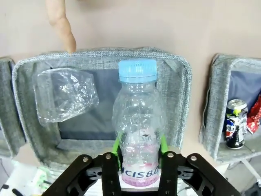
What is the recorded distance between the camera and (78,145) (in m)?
0.317

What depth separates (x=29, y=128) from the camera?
226mm

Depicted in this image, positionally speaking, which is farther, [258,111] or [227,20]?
[258,111]

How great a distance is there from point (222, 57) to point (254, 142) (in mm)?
269

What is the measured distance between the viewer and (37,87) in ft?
0.780

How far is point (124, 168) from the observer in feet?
0.382

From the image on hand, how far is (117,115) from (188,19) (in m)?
0.247

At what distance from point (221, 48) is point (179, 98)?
0.159 metres

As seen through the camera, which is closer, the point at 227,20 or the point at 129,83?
the point at 129,83

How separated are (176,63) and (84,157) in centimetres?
18.7

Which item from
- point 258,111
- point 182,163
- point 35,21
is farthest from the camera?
point 258,111

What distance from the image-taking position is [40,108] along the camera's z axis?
256 mm

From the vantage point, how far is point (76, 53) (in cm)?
18.2

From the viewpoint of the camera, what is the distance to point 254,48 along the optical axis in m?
0.262

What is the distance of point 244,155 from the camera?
0.264 metres

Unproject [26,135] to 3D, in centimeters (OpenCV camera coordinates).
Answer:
(-19.4, 6.6, 21.8)

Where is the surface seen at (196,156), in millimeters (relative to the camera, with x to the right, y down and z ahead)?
(49, 44, 102)

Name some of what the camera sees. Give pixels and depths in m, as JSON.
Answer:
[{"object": "basket", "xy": [175, 81], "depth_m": 0.248}, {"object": "bottle", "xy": [138, 123], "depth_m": 0.105}]
